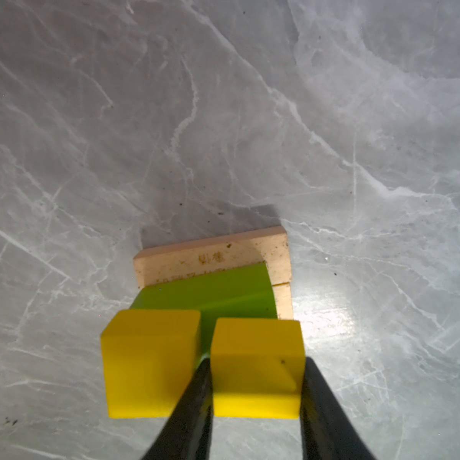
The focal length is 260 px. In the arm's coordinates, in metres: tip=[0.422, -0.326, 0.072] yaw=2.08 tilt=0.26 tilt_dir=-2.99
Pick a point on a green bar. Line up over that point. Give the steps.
Green bar: at (217, 292)
Going straight down, the gripper lands at: (255, 375)
Offset right in the image ≈ -0.014 m
Offset up in the image ≈ 0.022 m
Image right, in the arm's axes = (cos(yaw), sin(yaw)) = (cos(2.08), sin(2.08)) = (-0.487, 0.873)
Image up, in the arm's axes = (-sin(yaw), cos(yaw)) = (-0.873, -0.487)
Move = offset right × image right + offset up × image up = -0.014 × (-0.487, 0.873) + 0.022 × (-0.873, -0.487) = (-0.012, -0.023) m
Target = tip + move = (0.422, -0.326) + (-0.012, -0.023) = (0.410, -0.349) m
Distance to move = √((-0.012)² + (-0.023)²) = 0.026 m
Already lined up (within 0.02 m)? 0.026 ≥ 0.02, so no
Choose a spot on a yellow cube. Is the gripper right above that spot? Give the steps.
Yellow cube: at (150, 350)
Going straight down, the gripper lands at: (255, 375)
Offset right in the image ≈ -0.035 m
Offset up in the image ≈ 0.015 m
Image right, in the arm's axes = (cos(yaw), sin(yaw)) = (cos(2.08), sin(2.08)) = (-0.487, 0.873)
Image up, in the arm's axes = (-sin(yaw), cos(yaw)) = (-0.873, -0.487)
Move = offset right × image right + offset up × image up = -0.035 × (-0.487, 0.873) + 0.015 × (-0.873, -0.487) = (0.004, -0.038) m
Target = tip + move = (0.422, -0.326) + (0.004, -0.038) = (0.426, -0.364) m
Distance to move = √(0.004² + (-0.038)²) = 0.038 m
Lined up (within 0.02 m)? 0.038 ≥ 0.02, so no
